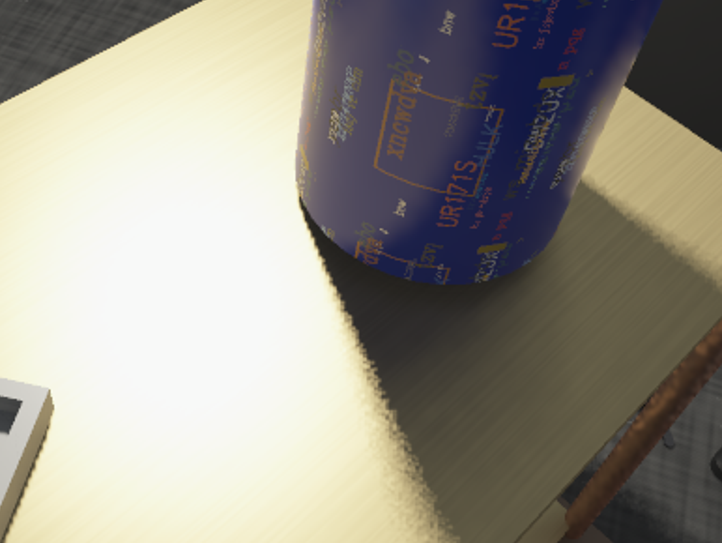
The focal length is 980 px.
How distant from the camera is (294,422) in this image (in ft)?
0.862

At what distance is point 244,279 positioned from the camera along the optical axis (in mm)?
288

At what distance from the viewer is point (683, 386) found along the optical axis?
16.35 inches

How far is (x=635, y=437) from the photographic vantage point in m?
0.457

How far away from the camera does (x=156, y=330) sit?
0.274m

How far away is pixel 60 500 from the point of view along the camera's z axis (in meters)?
0.242

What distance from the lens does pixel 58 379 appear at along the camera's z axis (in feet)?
0.856

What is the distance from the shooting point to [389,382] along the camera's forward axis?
274mm

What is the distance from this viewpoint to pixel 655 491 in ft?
1.880
